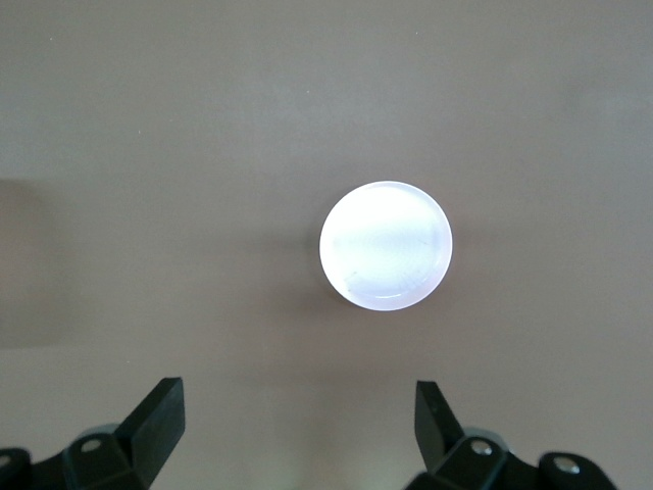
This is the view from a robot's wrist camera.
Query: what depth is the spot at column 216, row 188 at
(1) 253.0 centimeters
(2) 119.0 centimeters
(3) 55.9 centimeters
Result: 3
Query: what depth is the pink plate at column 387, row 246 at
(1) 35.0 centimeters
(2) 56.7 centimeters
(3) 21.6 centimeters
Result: 2
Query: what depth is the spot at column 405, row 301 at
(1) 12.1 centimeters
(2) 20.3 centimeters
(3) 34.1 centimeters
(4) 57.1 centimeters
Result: 4
